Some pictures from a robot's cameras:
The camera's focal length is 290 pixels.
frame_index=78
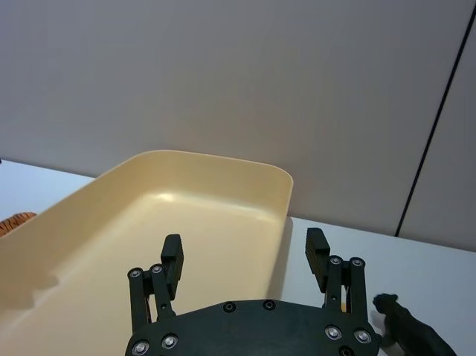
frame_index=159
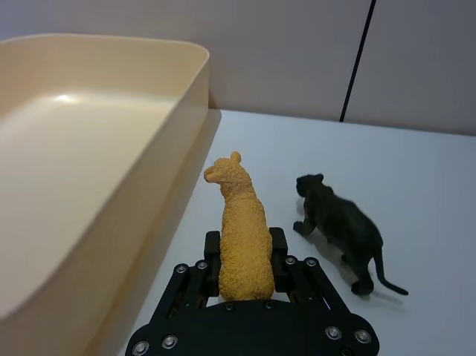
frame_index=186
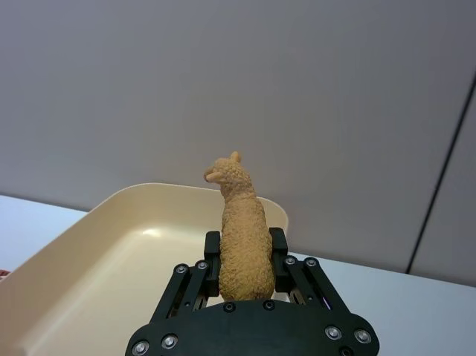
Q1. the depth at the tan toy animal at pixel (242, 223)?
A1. 161 millimeters

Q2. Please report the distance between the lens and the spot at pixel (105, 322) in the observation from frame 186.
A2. 325 millimeters

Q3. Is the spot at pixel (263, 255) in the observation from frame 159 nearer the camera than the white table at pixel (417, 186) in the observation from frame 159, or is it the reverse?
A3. The spot at pixel (263, 255) in the observation from frame 159

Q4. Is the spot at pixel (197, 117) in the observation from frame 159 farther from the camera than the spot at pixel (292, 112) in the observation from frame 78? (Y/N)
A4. N

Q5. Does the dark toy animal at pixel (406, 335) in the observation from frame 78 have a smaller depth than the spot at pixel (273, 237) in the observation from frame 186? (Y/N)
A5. N

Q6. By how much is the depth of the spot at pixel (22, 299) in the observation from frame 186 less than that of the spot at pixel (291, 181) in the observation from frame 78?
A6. 115 millimeters

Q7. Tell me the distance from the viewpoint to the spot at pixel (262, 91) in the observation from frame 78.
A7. 401 millimeters

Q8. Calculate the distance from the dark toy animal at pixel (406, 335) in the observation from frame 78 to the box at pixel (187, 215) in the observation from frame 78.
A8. 318 millimeters

